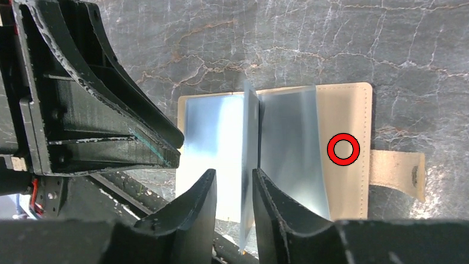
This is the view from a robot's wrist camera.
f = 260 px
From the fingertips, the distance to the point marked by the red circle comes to 7 cm.
